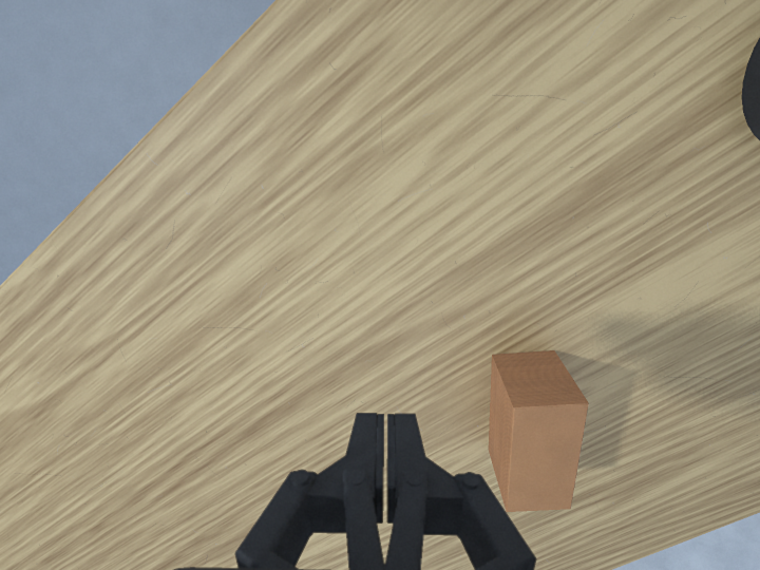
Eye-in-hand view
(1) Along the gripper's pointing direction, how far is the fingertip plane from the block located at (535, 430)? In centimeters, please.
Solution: In the gripper's forward direction, the gap from the tips to the block located at (535, 430) measures 8.6 cm.
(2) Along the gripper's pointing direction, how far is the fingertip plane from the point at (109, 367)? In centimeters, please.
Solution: In the gripper's forward direction, the gap from the tips to the point at (109, 367) measures 13.9 cm.
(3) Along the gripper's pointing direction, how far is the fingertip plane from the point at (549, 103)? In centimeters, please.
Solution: In the gripper's forward direction, the gap from the tips to the point at (549, 103) measures 13.6 cm.
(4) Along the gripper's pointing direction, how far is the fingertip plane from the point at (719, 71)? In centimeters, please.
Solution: In the gripper's forward direction, the gap from the tips to the point at (719, 71) measures 13.6 cm.
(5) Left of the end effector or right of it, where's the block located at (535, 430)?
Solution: Measured against the claw, the block located at (535, 430) lies right.
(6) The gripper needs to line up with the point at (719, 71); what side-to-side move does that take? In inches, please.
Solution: The horizontal offset in the image from the tool tip to the point at (719, 71) is 6.8 in to the right.
